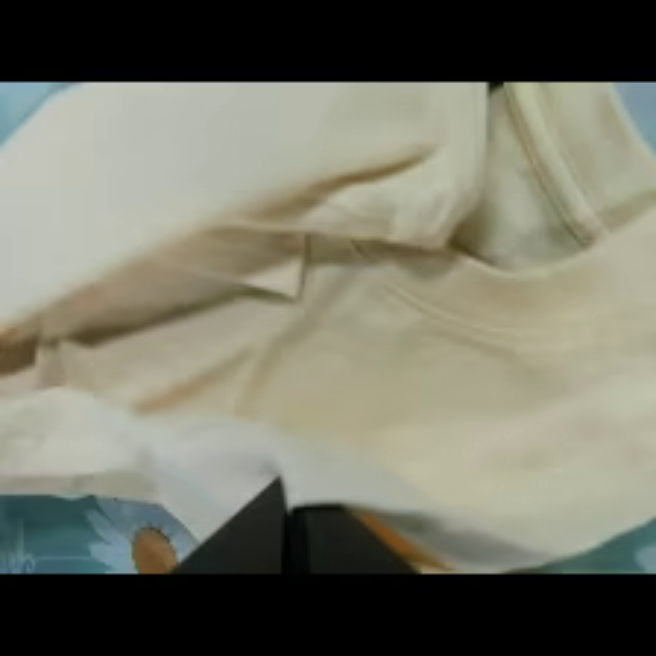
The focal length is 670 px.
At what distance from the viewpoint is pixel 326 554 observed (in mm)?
141

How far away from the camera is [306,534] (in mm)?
157

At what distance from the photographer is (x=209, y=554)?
0.139 meters

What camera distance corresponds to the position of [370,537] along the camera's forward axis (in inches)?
5.88

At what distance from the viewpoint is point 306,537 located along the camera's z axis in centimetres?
15.7

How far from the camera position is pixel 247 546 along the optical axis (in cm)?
14.4

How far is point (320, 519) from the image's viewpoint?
160 mm

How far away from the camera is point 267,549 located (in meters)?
0.142

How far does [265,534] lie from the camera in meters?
0.150
